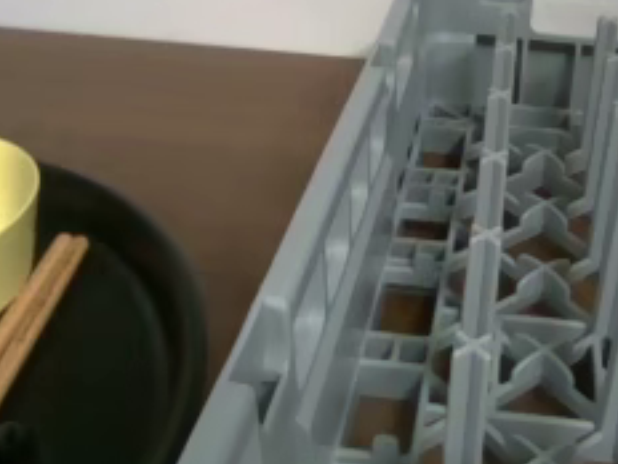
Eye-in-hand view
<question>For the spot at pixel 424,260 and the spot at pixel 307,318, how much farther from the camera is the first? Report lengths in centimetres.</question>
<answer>14.1 cm</answer>
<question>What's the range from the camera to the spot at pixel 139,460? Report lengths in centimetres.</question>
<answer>32.6 cm</answer>
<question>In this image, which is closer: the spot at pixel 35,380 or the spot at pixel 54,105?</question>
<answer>the spot at pixel 35,380</answer>
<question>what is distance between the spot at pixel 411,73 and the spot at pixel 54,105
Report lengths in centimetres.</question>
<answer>25.0 cm</answer>
